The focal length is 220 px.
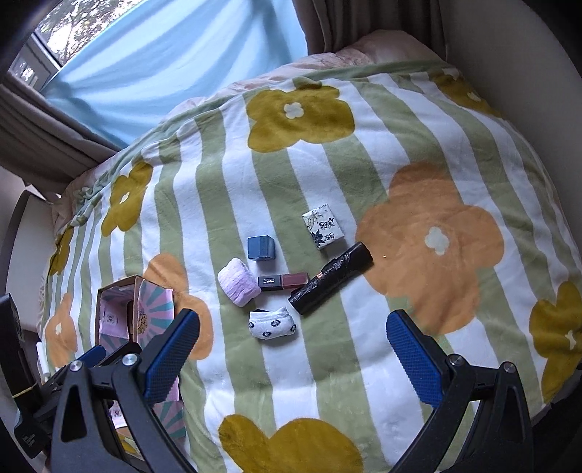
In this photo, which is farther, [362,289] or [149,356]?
[362,289]

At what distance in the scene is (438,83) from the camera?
0.39 m

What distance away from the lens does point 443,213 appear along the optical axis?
0.984 feet

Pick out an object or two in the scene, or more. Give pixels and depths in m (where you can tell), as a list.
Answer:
- wall (509, 43)
- pink towel roll (238, 282): 0.332 m
- white patterned sock (272, 323): 0.302 m
- black bag roll (331, 278): 0.321 m
- light blue curtain (163, 65)
- blue cube box (261, 248): 0.352 m

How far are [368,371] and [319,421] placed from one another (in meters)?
0.10

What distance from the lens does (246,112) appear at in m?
0.47

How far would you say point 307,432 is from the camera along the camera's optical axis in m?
0.23

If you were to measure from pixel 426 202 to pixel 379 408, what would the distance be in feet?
1.04

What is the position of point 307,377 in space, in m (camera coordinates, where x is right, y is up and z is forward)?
(0.024, -0.193, 0.289)

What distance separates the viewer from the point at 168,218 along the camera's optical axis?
447mm

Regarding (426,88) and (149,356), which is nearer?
(149,356)

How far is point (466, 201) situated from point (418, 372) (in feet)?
1.16

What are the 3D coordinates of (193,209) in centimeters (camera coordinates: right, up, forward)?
(-20.7, 8.0, 43.2)

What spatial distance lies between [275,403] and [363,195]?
0.36m

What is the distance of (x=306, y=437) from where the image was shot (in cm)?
21.9

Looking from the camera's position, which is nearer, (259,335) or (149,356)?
(149,356)

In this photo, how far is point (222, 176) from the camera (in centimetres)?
41.2

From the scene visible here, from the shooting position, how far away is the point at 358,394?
0.799 feet
